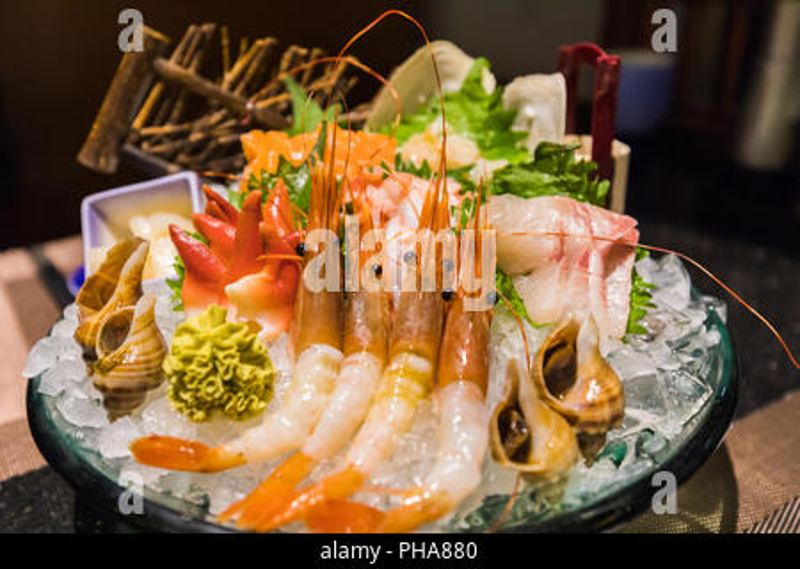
In this image, the depth of the white seafood meat at pixel (568, 258) is roughly 45 cm.
The range from the camera to the sashimi platter is 42 cm.
From the viewpoint of this photo, the surface at (569, 226) is 45 cm away.
Measured from the camera, the clam shell at pixel (424, 80) is 62 cm away.
The distance separating the white seafood meat at pixel (568, 258) and the raw prawn at pixel (393, 386) is roughly 12 cm.
